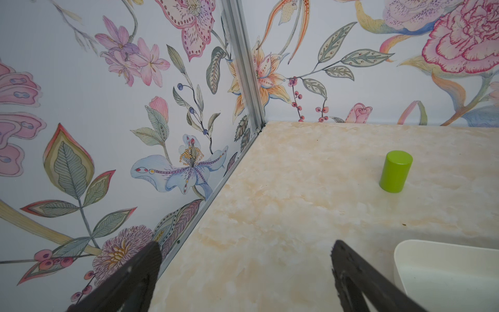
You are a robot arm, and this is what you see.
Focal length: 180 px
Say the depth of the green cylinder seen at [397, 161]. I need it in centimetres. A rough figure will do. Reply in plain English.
The camera is separated from the green cylinder seen at [397, 161] by 24 cm.
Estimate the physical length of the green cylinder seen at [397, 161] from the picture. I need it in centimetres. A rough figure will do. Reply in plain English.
The real-world length of the green cylinder seen at [397, 161] comes to approximately 6 cm.
